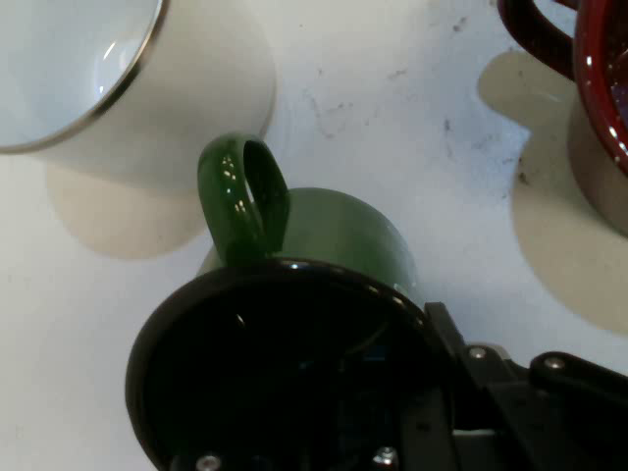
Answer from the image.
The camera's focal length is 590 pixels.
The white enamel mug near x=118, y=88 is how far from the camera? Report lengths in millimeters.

Approximately 174 millimeters.

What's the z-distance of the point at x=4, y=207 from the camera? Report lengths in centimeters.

The point at x=4, y=207 sits about 31.0 centimeters away.

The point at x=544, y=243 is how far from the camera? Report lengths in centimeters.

Looks like 22.5 centimeters.

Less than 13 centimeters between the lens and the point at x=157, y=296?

No.

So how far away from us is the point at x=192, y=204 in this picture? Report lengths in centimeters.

It's about 27.4 centimeters away.

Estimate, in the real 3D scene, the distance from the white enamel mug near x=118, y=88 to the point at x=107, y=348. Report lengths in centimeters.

About 15.0 centimeters.

